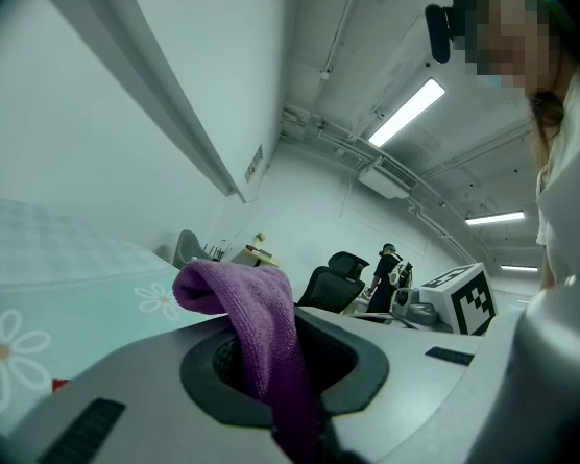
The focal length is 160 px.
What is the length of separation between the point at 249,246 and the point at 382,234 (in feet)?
8.874

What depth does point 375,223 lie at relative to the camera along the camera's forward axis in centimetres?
313.0

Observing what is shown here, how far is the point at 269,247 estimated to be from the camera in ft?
9.065

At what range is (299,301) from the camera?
3.557 feet

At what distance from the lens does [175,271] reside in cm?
48.8

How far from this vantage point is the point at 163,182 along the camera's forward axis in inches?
32.63

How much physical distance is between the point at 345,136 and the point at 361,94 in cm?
84.8

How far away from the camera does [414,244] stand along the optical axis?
10.759ft

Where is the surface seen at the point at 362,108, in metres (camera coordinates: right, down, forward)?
(1.080, -1.764, 1.848)

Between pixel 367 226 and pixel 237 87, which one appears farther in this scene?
pixel 367 226

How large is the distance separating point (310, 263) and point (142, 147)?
2765mm

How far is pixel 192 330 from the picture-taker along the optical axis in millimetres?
60

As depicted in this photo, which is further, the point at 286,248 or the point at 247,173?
the point at 286,248

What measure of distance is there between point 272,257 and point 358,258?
191.6 centimetres

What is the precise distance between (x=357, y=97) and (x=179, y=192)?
2462mm

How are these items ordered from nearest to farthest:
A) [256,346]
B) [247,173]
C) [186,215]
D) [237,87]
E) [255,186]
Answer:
[256,346] → [237,87] → [186,215] → [247,173] → [255,186]

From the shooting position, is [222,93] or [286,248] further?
[286,248]

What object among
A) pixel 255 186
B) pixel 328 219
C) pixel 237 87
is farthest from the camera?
pixel 328 219

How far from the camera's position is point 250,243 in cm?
271.4

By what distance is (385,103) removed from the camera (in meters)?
1.594

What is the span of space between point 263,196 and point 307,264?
1.479 metres

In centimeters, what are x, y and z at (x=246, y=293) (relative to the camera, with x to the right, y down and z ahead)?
(-2.1, 3.0, 7.1)

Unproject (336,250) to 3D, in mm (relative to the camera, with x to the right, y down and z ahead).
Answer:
(887, 357, 2960)
